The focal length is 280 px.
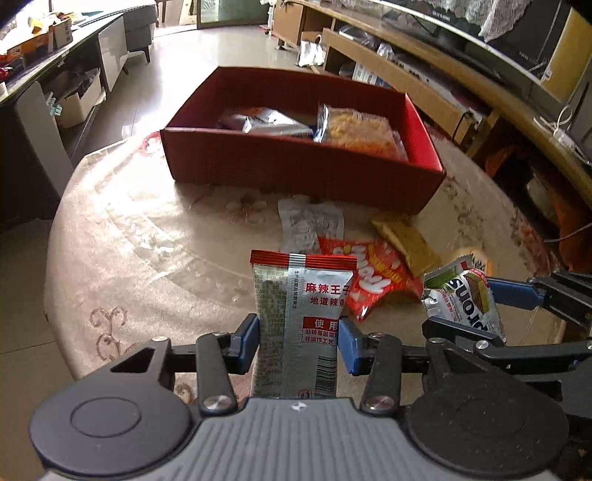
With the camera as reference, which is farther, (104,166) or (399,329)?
(104,166)

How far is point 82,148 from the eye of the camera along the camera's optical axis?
0.520 metres

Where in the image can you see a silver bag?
(266, 122)

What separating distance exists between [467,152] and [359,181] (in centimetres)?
41.1

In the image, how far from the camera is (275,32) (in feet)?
4.108

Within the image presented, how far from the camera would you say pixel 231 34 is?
157.3 centimetres

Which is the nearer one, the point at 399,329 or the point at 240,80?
the point at 399,329

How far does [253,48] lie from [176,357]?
1886mm

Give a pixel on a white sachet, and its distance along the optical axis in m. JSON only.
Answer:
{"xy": [310, 221], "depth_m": 0.254}

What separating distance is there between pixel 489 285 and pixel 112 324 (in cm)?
29.1

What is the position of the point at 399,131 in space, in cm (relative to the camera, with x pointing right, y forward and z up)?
(14.3, 34.7, 18.0)

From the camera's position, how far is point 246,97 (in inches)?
13.73

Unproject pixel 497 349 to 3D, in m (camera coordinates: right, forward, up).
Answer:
(0.091, 0.096, -0.042)

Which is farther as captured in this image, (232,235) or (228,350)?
(232,235)

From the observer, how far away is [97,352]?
17.3 centimetres

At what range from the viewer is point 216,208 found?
261 mm

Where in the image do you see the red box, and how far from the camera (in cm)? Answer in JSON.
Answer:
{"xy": [296, 173], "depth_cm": 25.7}

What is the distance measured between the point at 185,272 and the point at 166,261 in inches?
0.92

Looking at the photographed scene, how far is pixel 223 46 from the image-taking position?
1366mm

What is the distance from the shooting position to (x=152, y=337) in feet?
0.621
